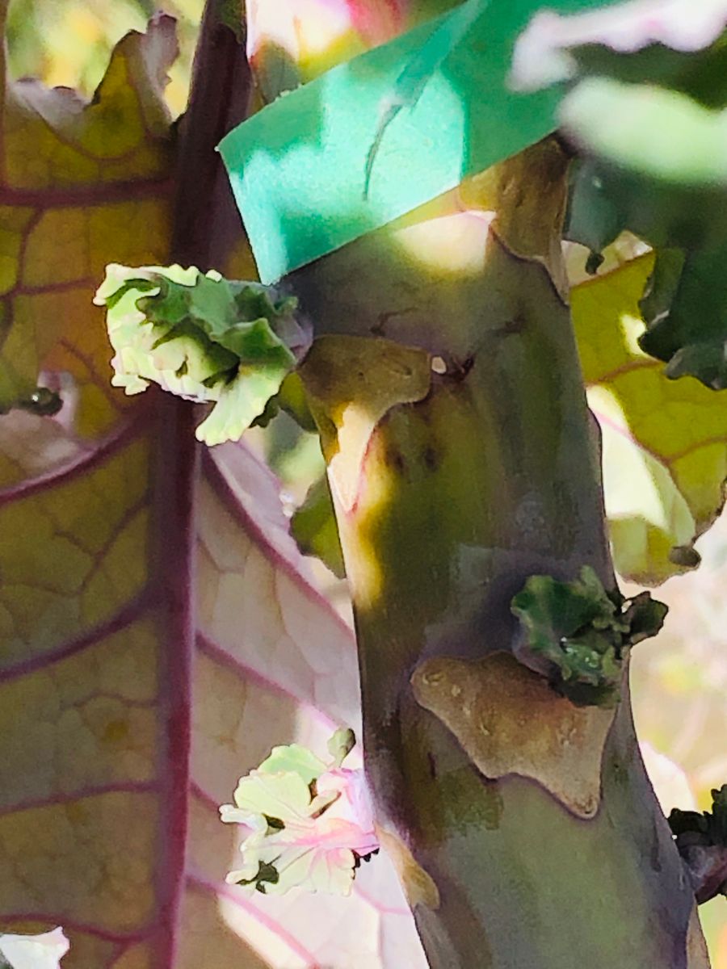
What's the range from the camera to the leaf rosette at (200, 341)?
(A) 70.8 centimetres
(B) 12.2 centimetres
(C) 21.9 centimetres
(D) 39.4 centimetres
Answer: C
From where this photo was taken, how far away is the spot at pixel (558, 379)?
(A) 4.6 centimetres
(B) 24.4 centimetres
(C) 14.0 centimetres
(D) 8.1 centimetres
Answer: B
How far away does the spot at pixel (418, 337) sit from the point where this was shot?
(A) 6.5 centimetres
(B) 10.1 centimetres
(C) 24.0 centimetres
(D) 15.5 centimetres
Answer: C
Work out how far the spot at pixel (558, 379) is from the leaf rosette at (200, 341).
(A) 5.1 centimetres
(B) 2.4 centimetres
(C) 10.9 centimetres
Answer: A
From this vantage point, how far off is the spot at pixel (556, 422)?
(A) 9.2 centimetres
(B) 5.7 centimetres
(C) 14.9 centimetres
(D) 24.2 centimetres
Answer: D
Is the spot at pixel (506, 23) at less than 50 centimetres from the camera?
(A) No
(B) Yes
Answer: B
